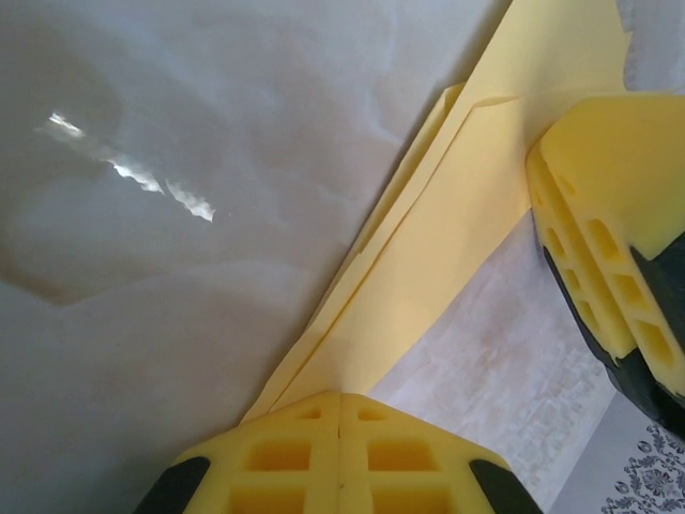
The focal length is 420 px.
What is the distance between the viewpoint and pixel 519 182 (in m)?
0.11

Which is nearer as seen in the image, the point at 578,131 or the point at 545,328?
the point at 578,131

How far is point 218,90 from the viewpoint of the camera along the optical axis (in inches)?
2.02

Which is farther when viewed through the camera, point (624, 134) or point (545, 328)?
point (545, 328)

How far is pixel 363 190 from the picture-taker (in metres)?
0.07

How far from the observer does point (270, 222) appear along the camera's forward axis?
64mm

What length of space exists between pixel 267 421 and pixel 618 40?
0.14 metres

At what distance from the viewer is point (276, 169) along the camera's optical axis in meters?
0.06

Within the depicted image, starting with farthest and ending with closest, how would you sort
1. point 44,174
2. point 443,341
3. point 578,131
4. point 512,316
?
point 512,316
point 443,341
point 578,131
point 44,174

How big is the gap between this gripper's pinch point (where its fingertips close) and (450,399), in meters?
0.06

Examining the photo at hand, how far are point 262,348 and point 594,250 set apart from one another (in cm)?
7.6

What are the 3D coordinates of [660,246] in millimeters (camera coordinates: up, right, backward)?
(2, 55, -70)

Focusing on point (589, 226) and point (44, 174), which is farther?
point (589, 226)

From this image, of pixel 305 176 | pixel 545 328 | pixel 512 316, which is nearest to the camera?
pixel 305 176

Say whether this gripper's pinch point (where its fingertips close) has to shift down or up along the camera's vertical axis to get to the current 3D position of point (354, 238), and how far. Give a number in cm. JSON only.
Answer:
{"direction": "up", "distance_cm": 3.8}

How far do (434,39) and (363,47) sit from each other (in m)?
0.02

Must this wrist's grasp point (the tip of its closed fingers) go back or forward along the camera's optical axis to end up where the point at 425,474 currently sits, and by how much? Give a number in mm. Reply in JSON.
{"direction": "back", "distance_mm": 34}

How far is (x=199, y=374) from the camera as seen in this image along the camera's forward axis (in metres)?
0.07

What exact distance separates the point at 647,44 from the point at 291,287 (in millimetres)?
148

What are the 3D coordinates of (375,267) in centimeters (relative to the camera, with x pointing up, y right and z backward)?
(-0.1, 0.8, -8.4)

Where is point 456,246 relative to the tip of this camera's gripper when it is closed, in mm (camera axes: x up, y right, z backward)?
(38, 29, -8)

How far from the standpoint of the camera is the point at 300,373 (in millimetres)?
81

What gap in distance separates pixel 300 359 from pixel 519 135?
0.241ft

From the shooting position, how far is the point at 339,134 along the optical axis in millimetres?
66

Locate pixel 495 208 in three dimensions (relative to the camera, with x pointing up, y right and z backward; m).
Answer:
(0.013, 0.041, -0.107)

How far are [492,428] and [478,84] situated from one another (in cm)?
15.9

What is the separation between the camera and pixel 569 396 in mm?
286
